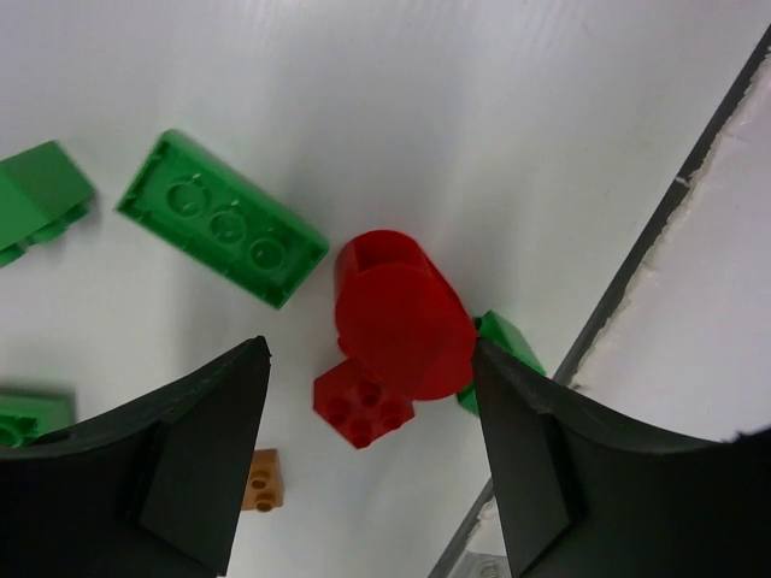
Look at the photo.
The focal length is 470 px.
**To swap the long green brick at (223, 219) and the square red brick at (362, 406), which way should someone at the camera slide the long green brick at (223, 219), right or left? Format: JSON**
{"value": "right"}

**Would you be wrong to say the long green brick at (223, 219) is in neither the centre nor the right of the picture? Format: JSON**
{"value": "no"}

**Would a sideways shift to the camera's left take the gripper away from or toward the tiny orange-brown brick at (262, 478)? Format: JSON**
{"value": "toward"}

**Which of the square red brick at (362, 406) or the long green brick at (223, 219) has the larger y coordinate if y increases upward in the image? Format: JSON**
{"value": "the long green brick"}

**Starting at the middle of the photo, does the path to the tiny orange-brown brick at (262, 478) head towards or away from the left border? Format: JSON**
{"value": "towards"}

